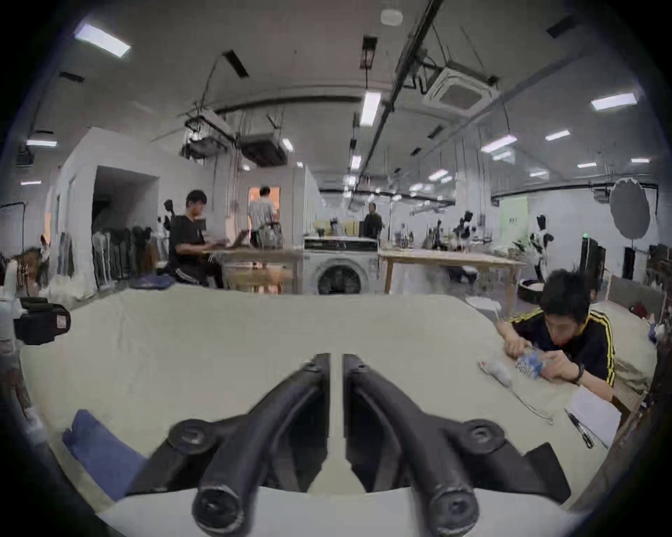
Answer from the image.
Operator: What's the straight distance from point [210, 131] over to point [225, 250] (meters)? Leave out the unit.
Robot: 5.17
Operator: What's the straight distance from point [379, 364] over to point [298, 156] (meters)? Leave out the unit.
Robot: 9.39
Operator: What's the straight distance from point [426, 316] over to point [349, 183] (meters)? Leave out the unit.
Robot: 8.43
Operator: Estimate how far from the lens point [298, 156] is. Use meters. Leave out the unit.
Robot: 7.99
Operator: Please compare point [225, 250] and point [349, 183] and say which is nearer to the camera.
Robot: point [225, 250]
Operator: So how far away from us is point [198, 221] in this picture (meters)? Leave out the unit.
Robot: 4.77
